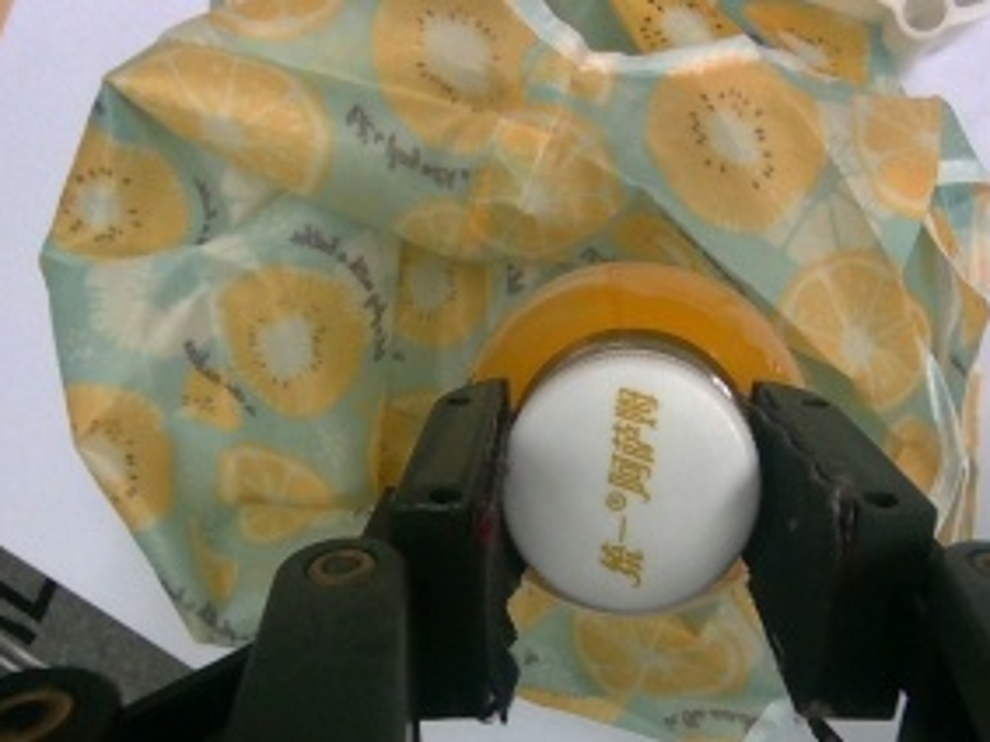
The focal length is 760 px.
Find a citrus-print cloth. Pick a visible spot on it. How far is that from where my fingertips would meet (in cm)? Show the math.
Where the fingertips would meet: pixel (624, 471), depth ≈ 11.4 cm
Citrus-print cloth: pixel (309, 264), depth ≈ 22.3 cm
Ahead = object depth - fingertip depth = 22.3 - 11.4 = 10.9 cm
Right of the fingertips ≈ -8.3 cm
Down from the fingertips ≈ -5.4 cm
Straight-line distance = √(ahead² + right² + down²) = √(10.9² + (-8.3)² + (-5.4)²) = 14.7 cm
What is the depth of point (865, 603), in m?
0.076
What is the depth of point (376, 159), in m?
0.203
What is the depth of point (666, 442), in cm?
9.2
